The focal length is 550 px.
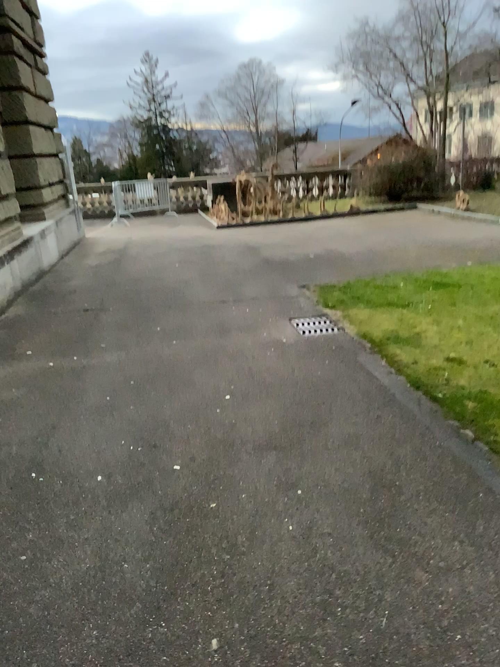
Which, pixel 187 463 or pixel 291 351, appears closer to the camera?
pixel 187 463

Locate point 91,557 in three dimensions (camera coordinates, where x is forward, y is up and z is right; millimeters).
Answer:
(2164, -904, -616)

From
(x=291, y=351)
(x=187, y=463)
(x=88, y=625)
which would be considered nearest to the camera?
(x=88, y=625)

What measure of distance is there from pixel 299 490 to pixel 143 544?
2.43 ft

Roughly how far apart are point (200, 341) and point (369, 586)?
9.49ft

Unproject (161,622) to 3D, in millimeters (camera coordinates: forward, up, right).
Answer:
(1858, -994, -293)

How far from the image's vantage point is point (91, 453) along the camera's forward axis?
294 cm

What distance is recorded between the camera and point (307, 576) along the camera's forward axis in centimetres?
202

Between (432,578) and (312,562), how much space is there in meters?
0.43

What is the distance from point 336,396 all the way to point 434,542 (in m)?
1.40

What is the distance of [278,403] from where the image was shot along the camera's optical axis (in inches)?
135

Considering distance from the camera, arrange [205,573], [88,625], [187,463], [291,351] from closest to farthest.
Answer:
[88,625], [205,573], [187,463], [291,351]

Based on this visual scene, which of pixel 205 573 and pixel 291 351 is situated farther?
pixel 291 351

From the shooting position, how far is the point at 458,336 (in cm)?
424

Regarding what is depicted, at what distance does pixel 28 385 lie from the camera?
3838mm

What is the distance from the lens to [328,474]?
266cm

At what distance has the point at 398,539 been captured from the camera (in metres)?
2.18

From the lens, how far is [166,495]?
2555 millimetres

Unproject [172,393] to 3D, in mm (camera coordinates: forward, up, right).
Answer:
(3648, -443, -507)

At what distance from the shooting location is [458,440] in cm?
287

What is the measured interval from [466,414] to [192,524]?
167 cm

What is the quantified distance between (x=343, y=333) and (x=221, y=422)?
5.77ft
